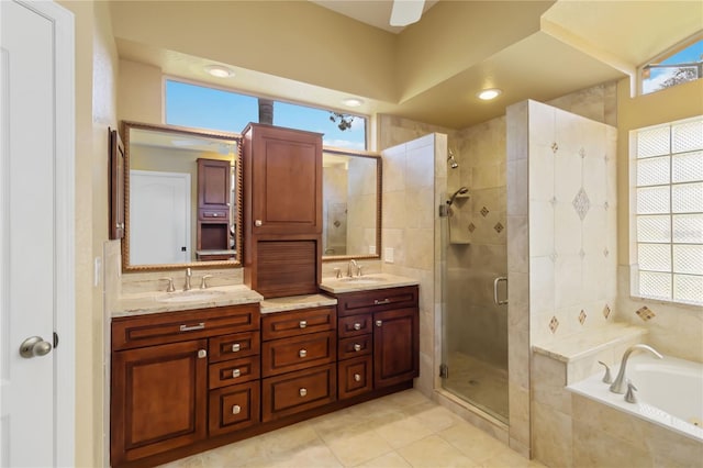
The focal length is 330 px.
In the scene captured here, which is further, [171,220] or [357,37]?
[357,37]

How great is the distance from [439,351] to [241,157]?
2195 mm

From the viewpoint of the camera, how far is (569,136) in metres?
2.22

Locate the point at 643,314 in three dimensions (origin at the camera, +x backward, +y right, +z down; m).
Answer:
(-2.42, 2.12, 0.59)

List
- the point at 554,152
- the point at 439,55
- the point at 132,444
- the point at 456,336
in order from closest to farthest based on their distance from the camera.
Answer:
the point at 132,444 < the point at 554,152 < the point at 439,55 < the point at 456,336

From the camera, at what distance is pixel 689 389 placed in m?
2.00

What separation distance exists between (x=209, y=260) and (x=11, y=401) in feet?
4.53

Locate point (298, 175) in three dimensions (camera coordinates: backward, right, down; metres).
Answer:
(-2.53, -0.40, -0.45)

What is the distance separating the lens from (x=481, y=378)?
2.94 meters

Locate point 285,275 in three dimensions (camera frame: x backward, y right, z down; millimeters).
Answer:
(-2502, -500, 310)

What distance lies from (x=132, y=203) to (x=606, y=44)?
132 inches

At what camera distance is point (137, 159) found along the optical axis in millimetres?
2262

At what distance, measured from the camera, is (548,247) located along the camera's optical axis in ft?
6.88

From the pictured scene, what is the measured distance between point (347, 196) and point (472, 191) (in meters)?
1.41

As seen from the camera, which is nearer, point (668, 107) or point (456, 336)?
point (668, 107)

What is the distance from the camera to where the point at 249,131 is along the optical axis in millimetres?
2432

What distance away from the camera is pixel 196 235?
247 cm

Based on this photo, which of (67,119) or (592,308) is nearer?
(67,119)

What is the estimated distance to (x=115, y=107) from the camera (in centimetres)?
211

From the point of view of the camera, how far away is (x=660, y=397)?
206 centimetres

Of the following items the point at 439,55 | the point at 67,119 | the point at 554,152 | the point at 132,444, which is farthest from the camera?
the point at 439,55

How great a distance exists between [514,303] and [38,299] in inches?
92.8

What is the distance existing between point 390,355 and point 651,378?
1676 mm
